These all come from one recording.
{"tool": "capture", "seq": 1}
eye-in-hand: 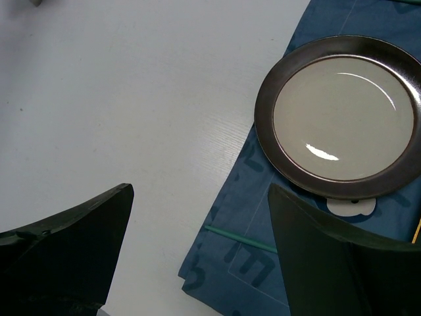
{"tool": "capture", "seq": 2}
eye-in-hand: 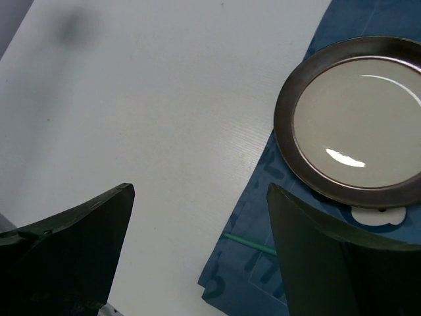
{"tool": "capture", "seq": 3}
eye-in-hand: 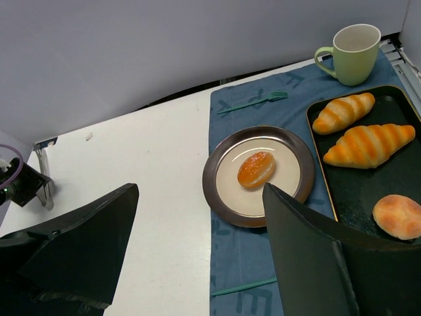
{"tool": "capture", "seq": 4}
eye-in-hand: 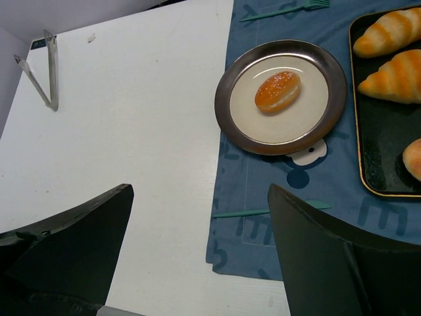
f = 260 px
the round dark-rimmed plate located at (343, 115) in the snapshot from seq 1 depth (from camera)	13.6 inches
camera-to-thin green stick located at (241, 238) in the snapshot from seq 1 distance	13.7 inches
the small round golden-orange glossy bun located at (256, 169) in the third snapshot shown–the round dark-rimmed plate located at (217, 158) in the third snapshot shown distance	4.3 inches
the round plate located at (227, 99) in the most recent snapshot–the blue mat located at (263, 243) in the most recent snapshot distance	10.5 inches
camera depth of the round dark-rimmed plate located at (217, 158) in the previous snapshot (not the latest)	22.3 inches
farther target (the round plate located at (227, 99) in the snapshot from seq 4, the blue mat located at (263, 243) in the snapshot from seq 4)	the round plate
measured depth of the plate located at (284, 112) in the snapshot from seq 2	13.9 inches
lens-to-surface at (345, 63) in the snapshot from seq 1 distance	13.9 inches
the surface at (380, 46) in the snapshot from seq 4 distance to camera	16.0 inches
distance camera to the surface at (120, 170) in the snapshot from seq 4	21.8 inches
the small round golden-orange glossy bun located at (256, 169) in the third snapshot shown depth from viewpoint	19.2 inches
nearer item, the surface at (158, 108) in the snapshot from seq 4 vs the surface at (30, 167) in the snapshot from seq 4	the surface at (158, 108) in the snapshot from seq 4
